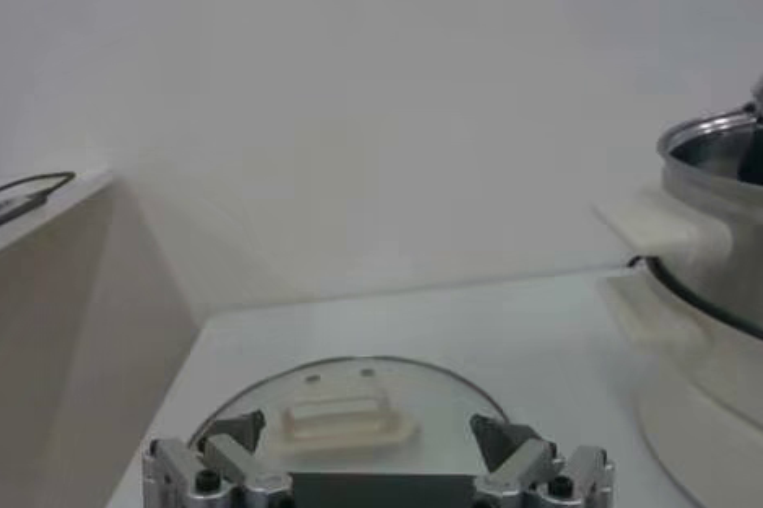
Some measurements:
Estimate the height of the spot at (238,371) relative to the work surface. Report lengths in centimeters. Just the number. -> 0
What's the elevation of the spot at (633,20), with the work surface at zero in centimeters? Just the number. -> 27
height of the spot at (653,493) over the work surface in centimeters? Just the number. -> 0
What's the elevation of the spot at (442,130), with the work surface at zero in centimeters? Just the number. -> 19
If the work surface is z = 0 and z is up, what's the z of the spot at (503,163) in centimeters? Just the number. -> 14
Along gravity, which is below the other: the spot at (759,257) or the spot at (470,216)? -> spot at (470,216)
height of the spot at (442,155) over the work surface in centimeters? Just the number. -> 16
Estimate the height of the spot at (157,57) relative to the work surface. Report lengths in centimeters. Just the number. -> 30
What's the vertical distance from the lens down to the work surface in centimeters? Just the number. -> 32
